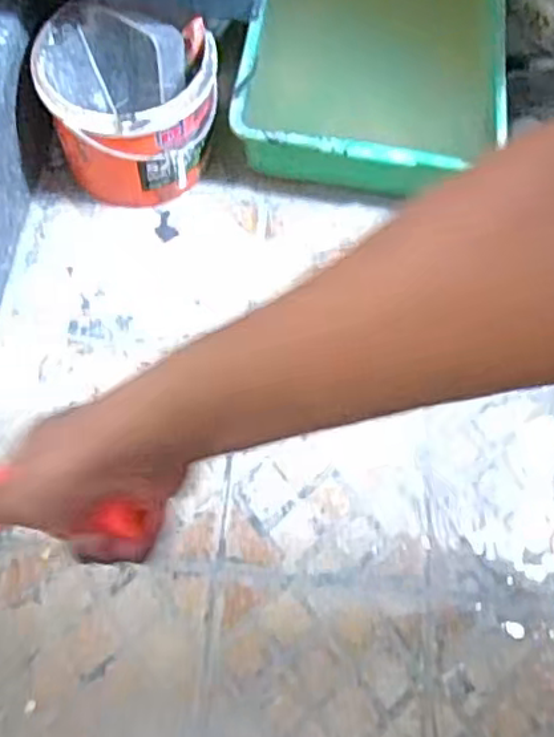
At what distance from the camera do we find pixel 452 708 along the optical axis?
2.520ft

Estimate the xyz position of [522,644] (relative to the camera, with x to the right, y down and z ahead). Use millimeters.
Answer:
(226, 236, 787)

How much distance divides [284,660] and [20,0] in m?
0.691

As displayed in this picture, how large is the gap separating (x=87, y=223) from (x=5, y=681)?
1.473 feet

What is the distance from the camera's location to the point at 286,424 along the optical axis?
351 millimetres

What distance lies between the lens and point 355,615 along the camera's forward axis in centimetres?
78.3

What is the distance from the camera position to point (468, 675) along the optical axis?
2.545 ft

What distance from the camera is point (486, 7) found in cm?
95.3

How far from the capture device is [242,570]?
0.790 meters

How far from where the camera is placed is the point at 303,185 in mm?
911

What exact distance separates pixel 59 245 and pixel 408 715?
0.578 m

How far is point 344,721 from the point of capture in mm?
760

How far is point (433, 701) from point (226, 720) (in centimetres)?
18.3

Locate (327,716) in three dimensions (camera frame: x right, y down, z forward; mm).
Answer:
(44, 283, 760)

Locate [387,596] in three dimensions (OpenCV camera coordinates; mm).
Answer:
(103, 198, 792)

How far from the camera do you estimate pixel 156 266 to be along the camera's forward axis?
879 mm
